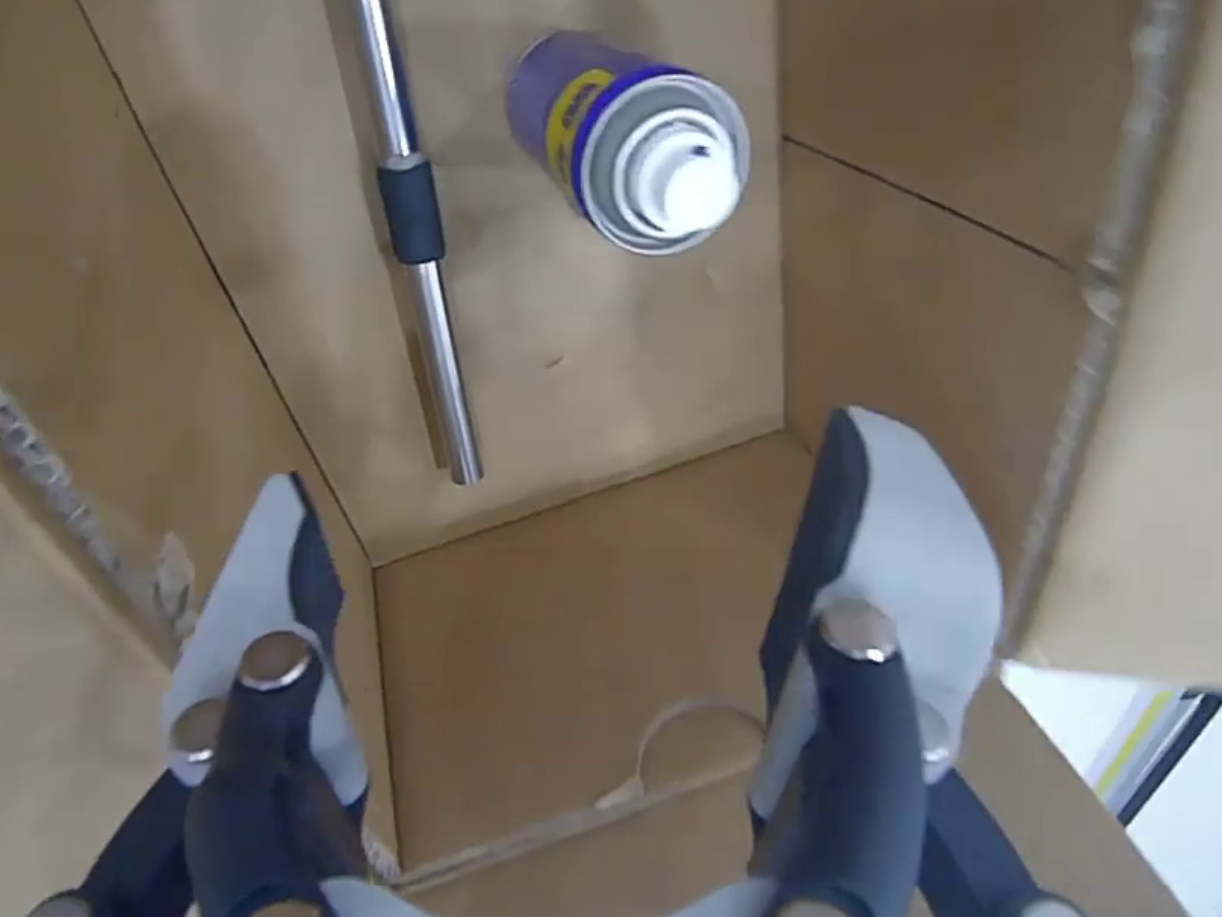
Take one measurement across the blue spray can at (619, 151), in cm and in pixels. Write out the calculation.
Actual size ~ 4.4 cm
Opposite edges: (592, 229), (652, 62)
Size in pixels = sqrt((652 - 592)**2 + (229 - 62)**2) = 177 px
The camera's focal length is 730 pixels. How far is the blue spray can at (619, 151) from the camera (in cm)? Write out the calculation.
Distance = focal length * actual size / size in pixels = 730 * 4.4 / 177 = 18.1 cm
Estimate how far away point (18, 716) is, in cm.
13.0
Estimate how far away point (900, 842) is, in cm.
6.6
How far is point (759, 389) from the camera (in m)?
0.349
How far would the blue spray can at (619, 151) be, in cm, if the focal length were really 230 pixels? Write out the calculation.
Distance = focal length * actual size / size in pixels = 230 * 4.4 / 177 = 5.7 cm
